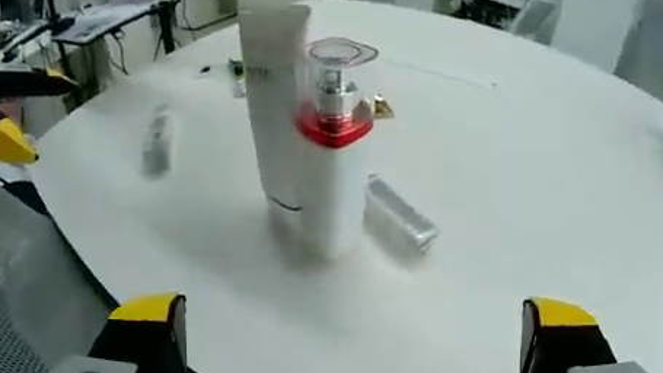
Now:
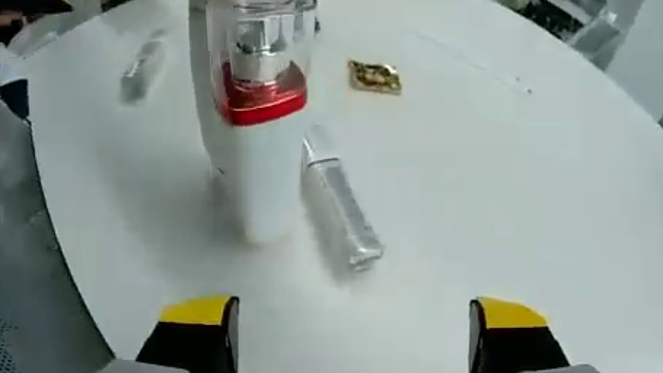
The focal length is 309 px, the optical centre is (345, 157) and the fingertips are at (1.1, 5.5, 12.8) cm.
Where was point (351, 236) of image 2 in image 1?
[408, 227]
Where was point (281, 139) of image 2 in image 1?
[359, 154]
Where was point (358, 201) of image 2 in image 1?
[404, 199]
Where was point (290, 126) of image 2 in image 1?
[363, 143]
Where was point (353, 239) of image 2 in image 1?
[410, 229]
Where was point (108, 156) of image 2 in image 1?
[154, 225]
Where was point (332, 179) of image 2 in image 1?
[377, 189]
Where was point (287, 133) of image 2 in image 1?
[362, 149]
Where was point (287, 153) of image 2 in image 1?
[361, 165]
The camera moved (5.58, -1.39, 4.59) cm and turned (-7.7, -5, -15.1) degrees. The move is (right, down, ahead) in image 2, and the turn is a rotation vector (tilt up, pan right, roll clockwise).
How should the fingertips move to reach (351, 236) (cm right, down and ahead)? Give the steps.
Match in image 1: (408, 227)
Lens distortion: small
Without the rotation = (408, 227) rotated by (7.7, 5, 15.1) degrees = (419, 203)
Parallax in x = 419 - 351 = 68 px
Pixels from centre = 419 - 345 = 74 px
Depth = (focal length * move right - pixels from centre * move ahead) / parallax = (309 * 5.58 - 74 * 4.59) / 68 = (1724.22 - 339.66) / 68 = 1384.56 / 68 = 20.4 cm
Right of the camera = (x - centre x) * depth / focal length = (351 - 345) * 20.4 / 309 = 0.4 cm
Down from the camera = (y - centre y) * depth / focal length = (236 - 157) * 20.4 / 309 = 5.2 cm
Offset = (right, down, depth) - fingertips = (0.4, 5.2, 20.4) - (1.1, 5.5, 12.8) = (-0.7, -0.3, 7.6) cm
Between the fingers? no
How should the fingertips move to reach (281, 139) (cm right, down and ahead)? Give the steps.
Match in image 1: (359, 154)
Lens distortion: small
Without the rotation = (359, 154) rotated by (7.7, 5, 15.1) degrees = (392, 120)
Parallax in x = 392 - 281 = 111 px
Pixels from centre = 392 - 345 = 47 px
Depth = (focal length * move right - pixels from centre * move ahead) / parallax = (309 * 5.58 - 47 * 4.59) / 111 = (1724.22 - 215.73) / 111 = 1508.49 / 111 = 13.6 cm
Right of the camera = (x - centre x) * depth / focal length = (281 - 345) * 13.6 / 309 = -2.8 cm
Down from the camera = (y - centre y) * depth / focal length = (139 - 157) * 13.6 / 309 = -0.8 cm
Offset = (right, down, depth) - fingertips = (-2.8, -0.8, 13.6) - (1.1, 5.5, 12.8) = (-3.9, -6.3, 0.8) cm
Between the fingers? no
